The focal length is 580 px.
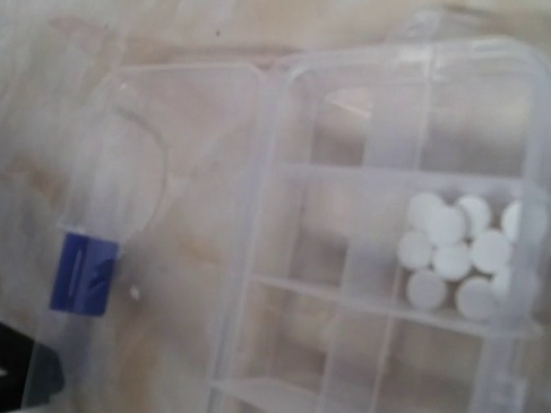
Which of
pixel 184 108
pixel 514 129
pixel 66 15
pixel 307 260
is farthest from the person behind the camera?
pixel 66 15

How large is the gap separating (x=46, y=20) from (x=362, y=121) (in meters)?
0.177

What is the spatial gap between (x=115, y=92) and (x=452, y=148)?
127 mm

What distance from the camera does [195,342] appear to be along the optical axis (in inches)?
6.16

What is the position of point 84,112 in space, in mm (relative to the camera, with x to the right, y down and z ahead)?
(-72, -35, 211)

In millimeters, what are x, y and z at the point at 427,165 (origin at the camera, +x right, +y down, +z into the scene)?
(33, -9, 125)

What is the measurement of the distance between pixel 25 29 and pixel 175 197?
0.492 ft

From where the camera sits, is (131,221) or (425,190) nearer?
(425,190)

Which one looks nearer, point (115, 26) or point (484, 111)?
point (484, 111)

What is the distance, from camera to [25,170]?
0.230 m

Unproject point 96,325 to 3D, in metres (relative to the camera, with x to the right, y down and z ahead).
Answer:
(-0.059, 0.039, 0.184)

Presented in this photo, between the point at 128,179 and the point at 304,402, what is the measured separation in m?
0.097

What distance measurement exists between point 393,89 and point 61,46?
16.0cm

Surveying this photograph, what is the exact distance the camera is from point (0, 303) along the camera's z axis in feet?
0.737

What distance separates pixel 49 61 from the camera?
236 mm

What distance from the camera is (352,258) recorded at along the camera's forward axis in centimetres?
12.7

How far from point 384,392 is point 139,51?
14.1 cm

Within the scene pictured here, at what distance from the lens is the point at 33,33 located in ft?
0.827

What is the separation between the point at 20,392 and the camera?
0.174 meters

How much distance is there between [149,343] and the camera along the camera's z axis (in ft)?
0.548

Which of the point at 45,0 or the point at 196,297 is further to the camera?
the point at 45,0

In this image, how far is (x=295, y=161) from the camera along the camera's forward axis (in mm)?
147

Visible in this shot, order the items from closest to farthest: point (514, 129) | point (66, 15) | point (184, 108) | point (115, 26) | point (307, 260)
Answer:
1. point (514, 129)
2. point (307, 260)
3. point (184, 108)
4. point (115, 26)
5. point (66, 15)
